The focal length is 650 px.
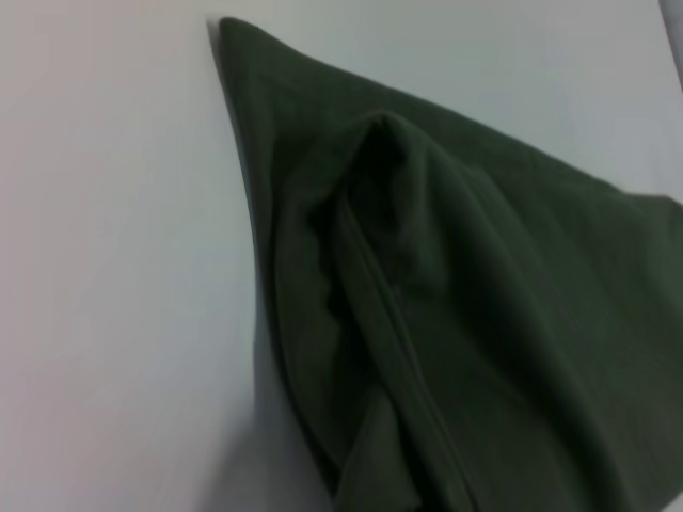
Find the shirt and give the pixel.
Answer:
(427, 300)

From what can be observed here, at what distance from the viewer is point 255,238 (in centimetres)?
23.4

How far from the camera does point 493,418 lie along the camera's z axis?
266mm

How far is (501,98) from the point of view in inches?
16.58

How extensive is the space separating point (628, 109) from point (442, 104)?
14.74 inches

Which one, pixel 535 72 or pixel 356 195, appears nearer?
pixel 356 195

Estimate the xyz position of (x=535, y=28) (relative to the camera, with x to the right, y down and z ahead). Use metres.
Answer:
(0.155, -0.179, 0.506)

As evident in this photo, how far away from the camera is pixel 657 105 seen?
76.1 cm

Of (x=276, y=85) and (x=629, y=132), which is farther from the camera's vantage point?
(x=629, y=132)

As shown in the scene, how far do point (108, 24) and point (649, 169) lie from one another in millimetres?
585

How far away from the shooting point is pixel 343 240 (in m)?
0.250

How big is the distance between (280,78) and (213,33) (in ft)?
0.101

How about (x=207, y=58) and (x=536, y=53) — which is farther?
(x=536, y=53)

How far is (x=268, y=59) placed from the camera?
257mm

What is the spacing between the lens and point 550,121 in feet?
1.565

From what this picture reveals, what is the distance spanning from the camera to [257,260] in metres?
0.230

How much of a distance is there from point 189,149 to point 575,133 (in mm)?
381

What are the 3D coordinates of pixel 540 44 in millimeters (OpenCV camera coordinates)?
(159, -167, 506)
